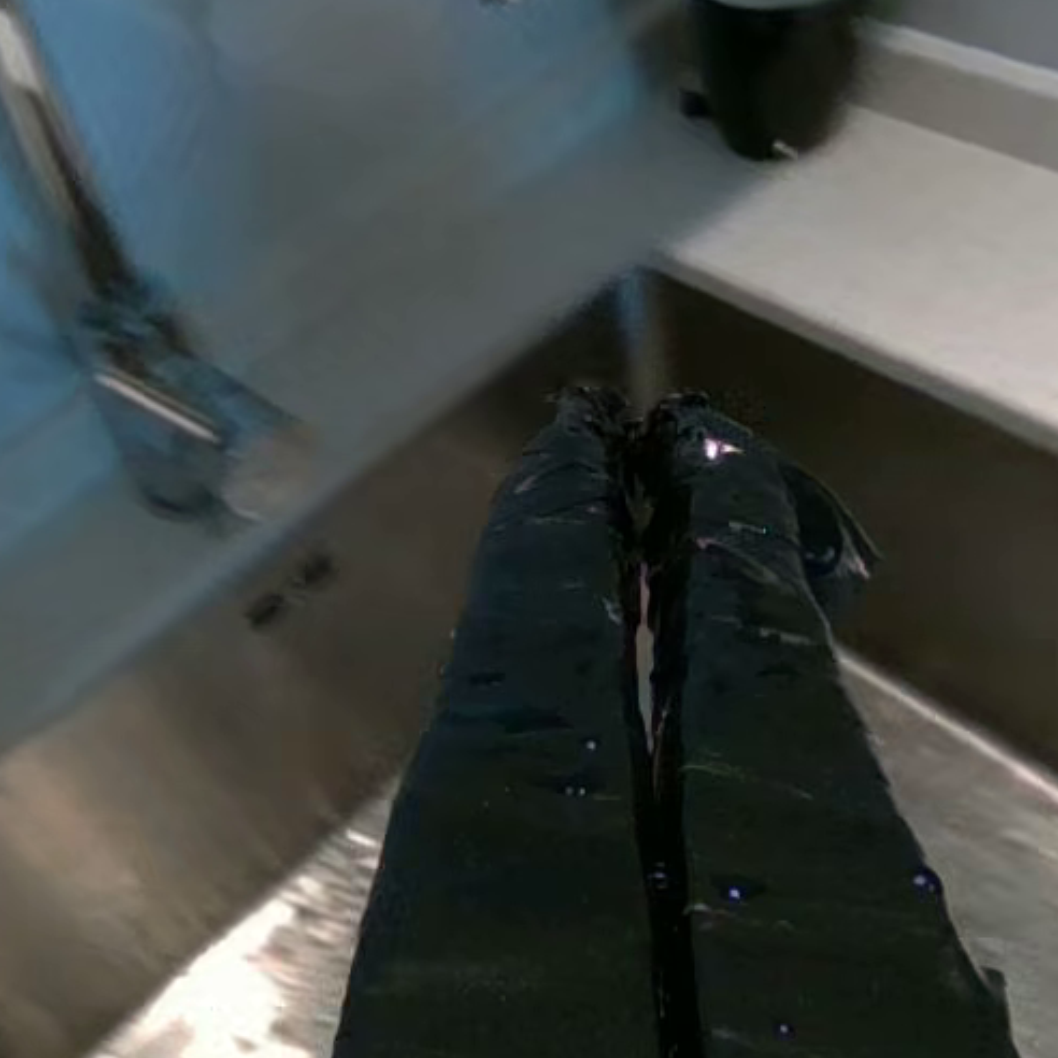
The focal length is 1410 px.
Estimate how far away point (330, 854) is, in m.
0.775
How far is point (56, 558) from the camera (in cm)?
65.7
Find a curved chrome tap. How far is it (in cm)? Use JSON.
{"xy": [59, 198], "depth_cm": 55.0}
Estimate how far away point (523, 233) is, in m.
0.760
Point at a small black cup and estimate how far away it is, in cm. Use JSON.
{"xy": [773, 26], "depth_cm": 67.8}
